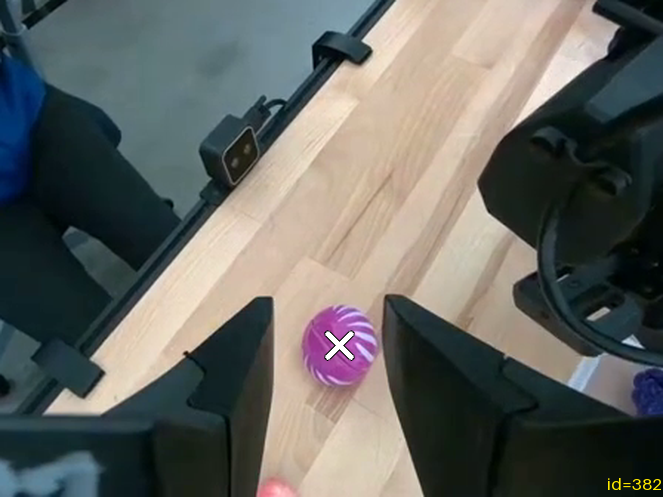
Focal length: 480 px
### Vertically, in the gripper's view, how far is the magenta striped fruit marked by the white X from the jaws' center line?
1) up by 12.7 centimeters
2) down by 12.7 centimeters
2) down by 12.7 centimeters

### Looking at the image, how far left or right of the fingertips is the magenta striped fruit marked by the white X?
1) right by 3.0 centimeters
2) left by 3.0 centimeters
1) right by 3.0 centimeters

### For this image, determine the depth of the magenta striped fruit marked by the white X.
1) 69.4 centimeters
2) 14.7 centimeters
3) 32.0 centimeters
3) 32.0 centimeters

